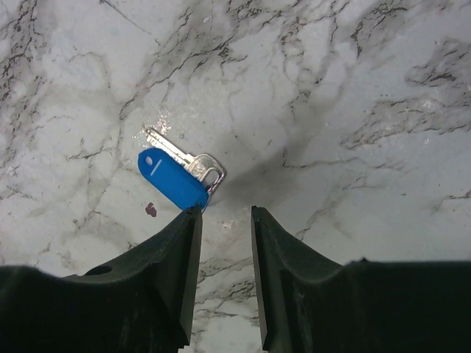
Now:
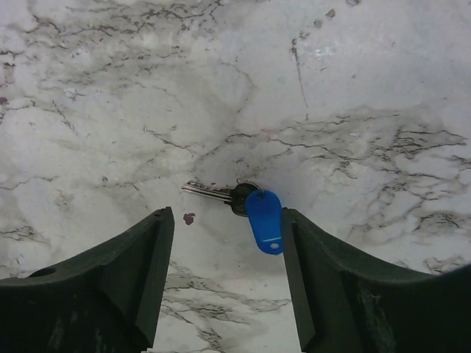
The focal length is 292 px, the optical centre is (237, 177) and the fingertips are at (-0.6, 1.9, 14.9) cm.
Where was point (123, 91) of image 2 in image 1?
[34, 141]
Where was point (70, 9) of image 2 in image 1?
out of view
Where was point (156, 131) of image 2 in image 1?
[75, 154]
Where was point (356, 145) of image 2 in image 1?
[217, 26]
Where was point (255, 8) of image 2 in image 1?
out of view
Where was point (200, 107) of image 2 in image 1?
[84, 108]
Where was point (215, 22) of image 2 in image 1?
[41, 35]
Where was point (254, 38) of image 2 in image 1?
[71, 20]
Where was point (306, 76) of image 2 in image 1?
[127, 10]
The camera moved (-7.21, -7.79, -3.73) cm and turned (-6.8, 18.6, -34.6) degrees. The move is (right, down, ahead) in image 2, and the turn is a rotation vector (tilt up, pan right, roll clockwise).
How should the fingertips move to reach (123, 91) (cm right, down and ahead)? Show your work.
Same point in image 1: (34, 141)
Lens distortion: small
With the camera's turn undone = (34, 141) rotated by (6.8, -18.6, 34.6) degrees = (-65, -102)
Shift in y = -102 - 91 = -193 px
Pixels from centre = -102 - 177 = -279 px
Depth = (focal length × move down - pixels from centre × move ahead) / shift = (292 × (-7.79) - (-279) × (-3.73)) / (-193) = (-2274.68 - 1040.67) / (-193) = -3315.35 / (-193) = 17.2 cm
Right of the camera = (x - centre x) × depth / focal length = (123 - 237) × 17.2 / 292 = -6.7 cm
Down from the camera = (y - centre y) × depth / focal length = (91 - 177) × 17.2 / 292 = -5.1 cm
From the fingertips = (right, down, depth) - fingertips = (-6.7, -5.1, 17.2) - (-0.6, 1.9, 14.9) = (-6.1, -7.0, 2.3) cm
Is that point where the fingertips would close? no
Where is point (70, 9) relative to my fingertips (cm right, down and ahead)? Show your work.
Same point in image 1: out of view, so can't triangulate
Estimated depth ≈ 15.8 cm
Right of the camera ≈ -9.2 cm
Down from the camera ≈ -9.2 cm
From the fingertips = (right, down, depth) - fingertips = (-9.2, -9.2, 15.8) - (-0.6, 1.9, 14.9) = (-8.6, -11.1, 0.9) cm
Is that point where the fingertips would close? no
